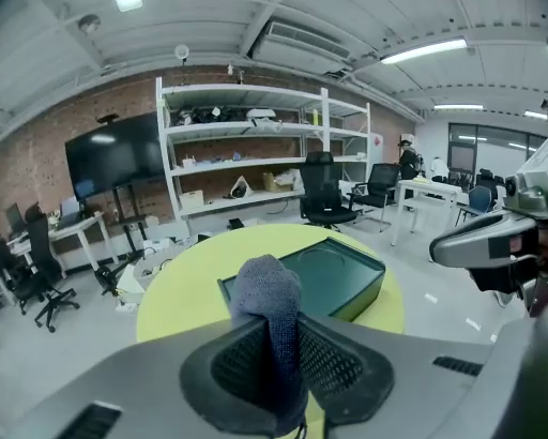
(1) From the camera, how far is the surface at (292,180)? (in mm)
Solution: 2117 millimeters
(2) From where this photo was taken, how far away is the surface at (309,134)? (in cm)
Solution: 255.8 centimeters
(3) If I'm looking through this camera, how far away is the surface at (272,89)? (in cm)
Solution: 170.7 centimeters
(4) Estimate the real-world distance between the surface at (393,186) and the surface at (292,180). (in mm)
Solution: 1535 millimeters
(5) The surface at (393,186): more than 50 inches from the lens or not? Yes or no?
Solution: yes
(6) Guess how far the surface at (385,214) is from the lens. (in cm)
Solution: 283.8 centimeters
